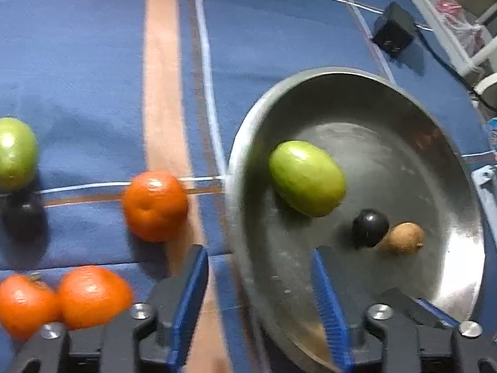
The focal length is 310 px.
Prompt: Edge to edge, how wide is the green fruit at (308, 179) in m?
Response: 0.050 metres wide.

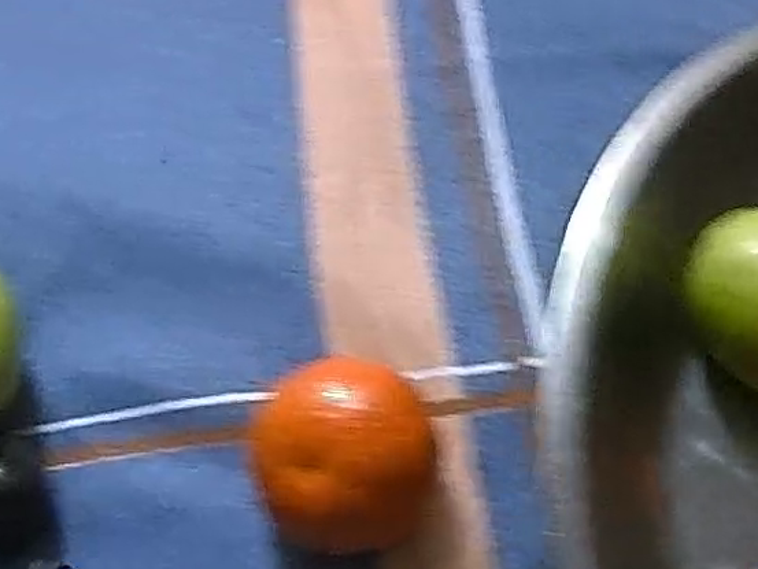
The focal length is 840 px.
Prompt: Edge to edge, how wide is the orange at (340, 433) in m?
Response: 0.034 metres wide.

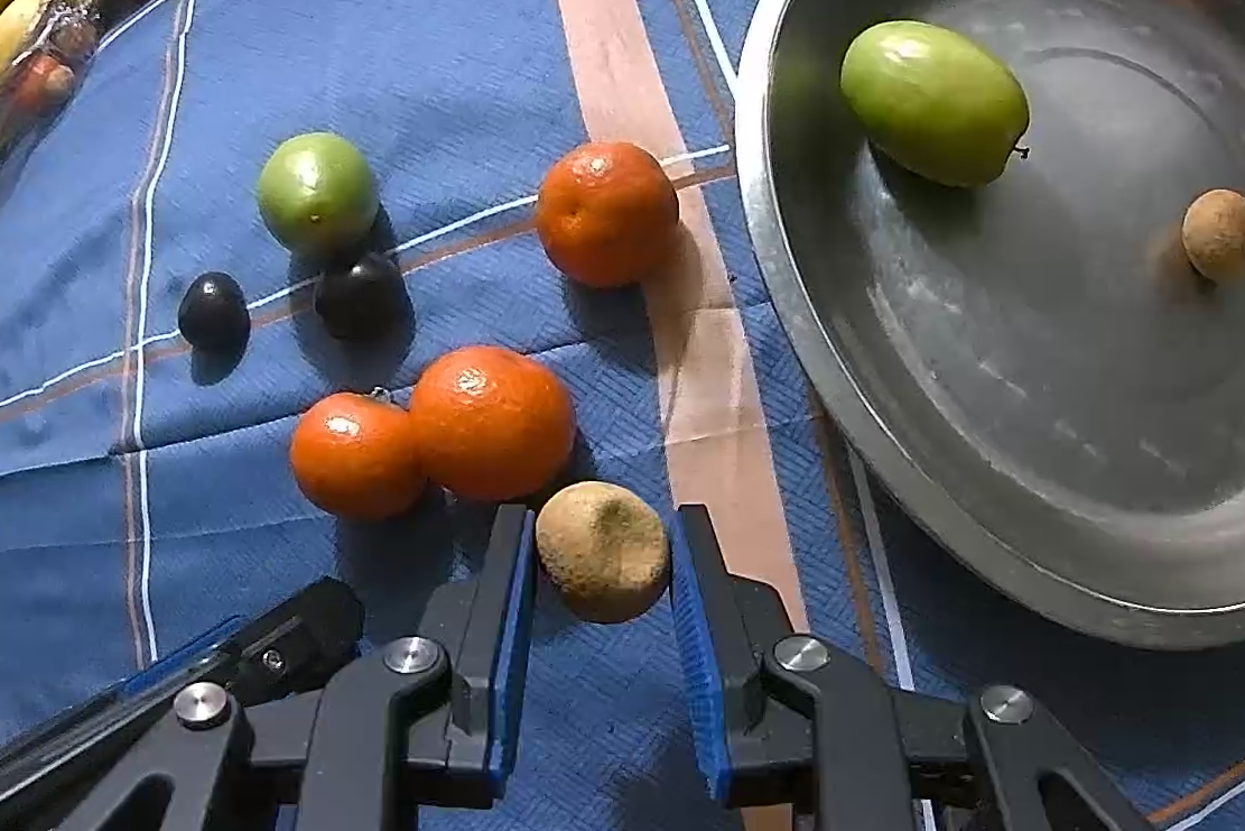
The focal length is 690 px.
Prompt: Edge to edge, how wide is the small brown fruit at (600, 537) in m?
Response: 0.022 metres wide.

